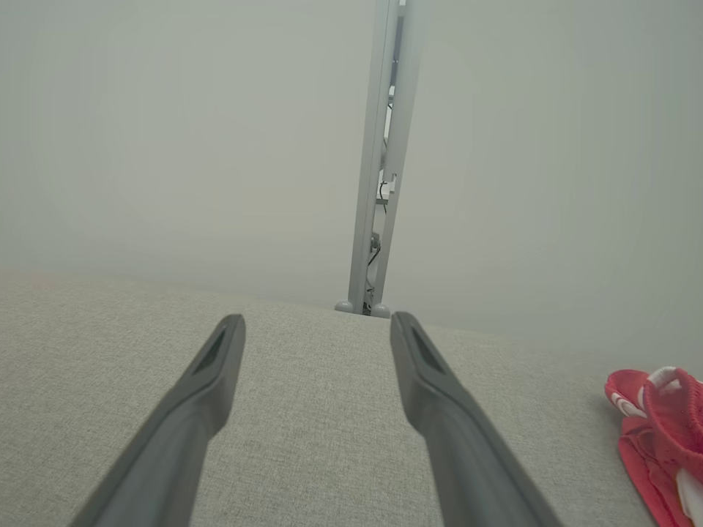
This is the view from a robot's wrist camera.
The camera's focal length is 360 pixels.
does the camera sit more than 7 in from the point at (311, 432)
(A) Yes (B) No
(A)
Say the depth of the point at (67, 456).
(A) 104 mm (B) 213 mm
(B)
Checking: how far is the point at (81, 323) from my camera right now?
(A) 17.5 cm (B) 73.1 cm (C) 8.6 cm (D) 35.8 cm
(D)
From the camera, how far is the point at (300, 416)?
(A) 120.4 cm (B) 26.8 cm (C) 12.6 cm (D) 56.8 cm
(B)
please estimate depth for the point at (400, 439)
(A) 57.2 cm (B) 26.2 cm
(B)
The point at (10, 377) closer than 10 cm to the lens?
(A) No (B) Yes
(A)
